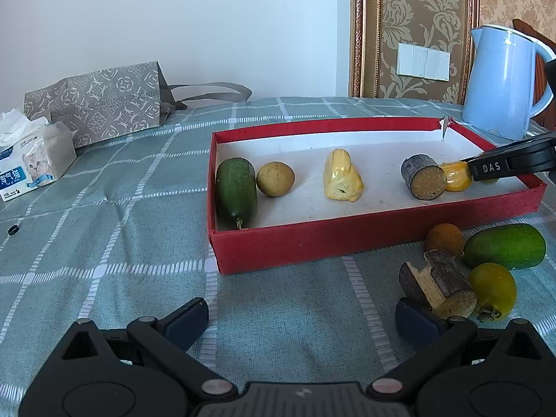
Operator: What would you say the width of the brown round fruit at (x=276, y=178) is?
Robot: 3 cm
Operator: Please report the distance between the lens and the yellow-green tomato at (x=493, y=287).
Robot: 13 cm
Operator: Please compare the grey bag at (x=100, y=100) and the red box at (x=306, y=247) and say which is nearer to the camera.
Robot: The red box
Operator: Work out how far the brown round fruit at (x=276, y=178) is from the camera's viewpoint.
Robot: 23 cm
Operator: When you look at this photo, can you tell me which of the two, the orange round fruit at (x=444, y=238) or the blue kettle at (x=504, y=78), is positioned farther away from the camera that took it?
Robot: The blue kettle
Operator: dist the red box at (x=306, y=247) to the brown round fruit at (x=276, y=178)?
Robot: 8 cm
